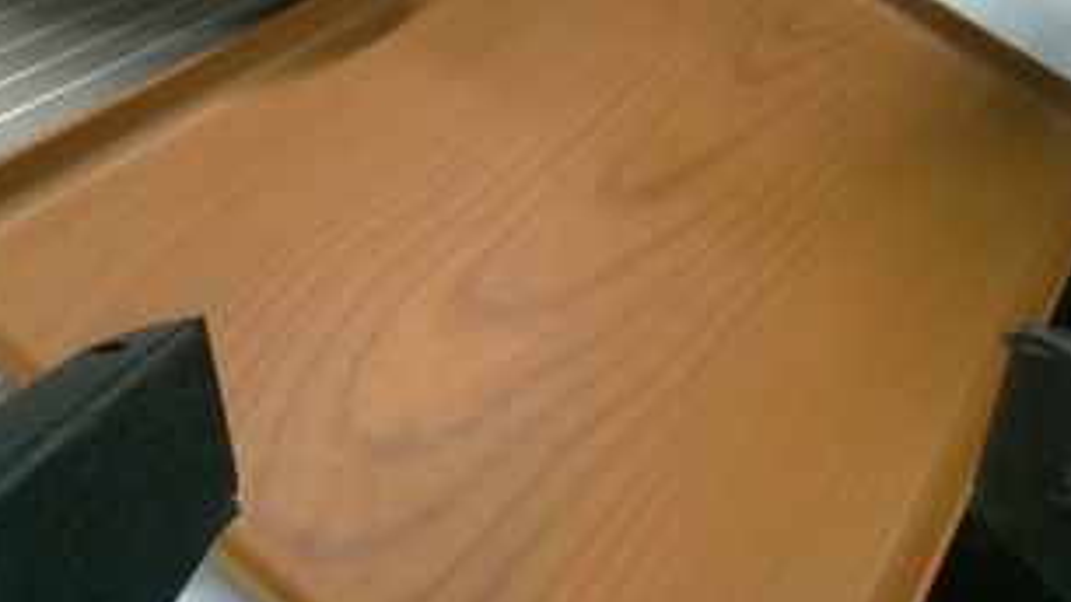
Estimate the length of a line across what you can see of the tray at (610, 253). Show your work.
Real span ≈ 27.5 cm
Edges: (86, 122), (956, 518)
Apparent span = sqrt((956 - 86)^2 + (518 - 122)^2) = 956 px
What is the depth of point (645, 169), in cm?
26.7
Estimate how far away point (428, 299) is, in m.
0.222
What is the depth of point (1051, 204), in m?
0.306
